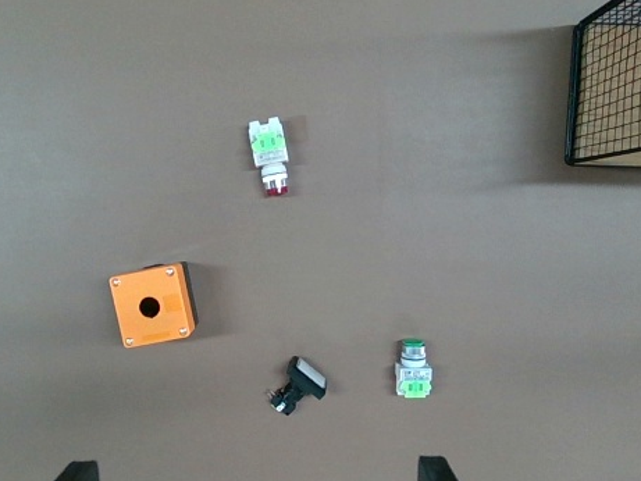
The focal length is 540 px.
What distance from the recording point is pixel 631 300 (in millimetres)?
651

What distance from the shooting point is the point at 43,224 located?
23.56 inches

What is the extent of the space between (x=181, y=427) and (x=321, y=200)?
0.314 m

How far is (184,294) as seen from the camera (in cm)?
55.9

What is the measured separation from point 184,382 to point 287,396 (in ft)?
0.402

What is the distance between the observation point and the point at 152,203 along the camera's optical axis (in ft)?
1.987

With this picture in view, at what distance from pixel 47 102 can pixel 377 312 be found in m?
0.441

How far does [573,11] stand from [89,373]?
69.1 centimetres

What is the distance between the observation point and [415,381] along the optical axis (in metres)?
0.610

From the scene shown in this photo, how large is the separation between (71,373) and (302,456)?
29.0 cm

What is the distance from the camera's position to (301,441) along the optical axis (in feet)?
2.076

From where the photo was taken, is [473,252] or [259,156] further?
[473,252]

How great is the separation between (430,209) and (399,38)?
19.4cm

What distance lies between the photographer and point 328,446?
0.636 meters

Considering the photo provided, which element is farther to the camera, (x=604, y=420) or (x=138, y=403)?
(x=604, y=420)

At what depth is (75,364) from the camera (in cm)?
60.9

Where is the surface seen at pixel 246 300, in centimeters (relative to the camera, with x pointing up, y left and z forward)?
(-7.0, 8.6, 61.9)

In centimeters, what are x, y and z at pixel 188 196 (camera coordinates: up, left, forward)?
(4.9, 15.0, 60.8)

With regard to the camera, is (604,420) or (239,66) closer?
(239,66)

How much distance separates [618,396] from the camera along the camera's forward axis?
25.86 inches

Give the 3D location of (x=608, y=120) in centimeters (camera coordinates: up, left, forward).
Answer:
(12.7, -30.4, 58.8)
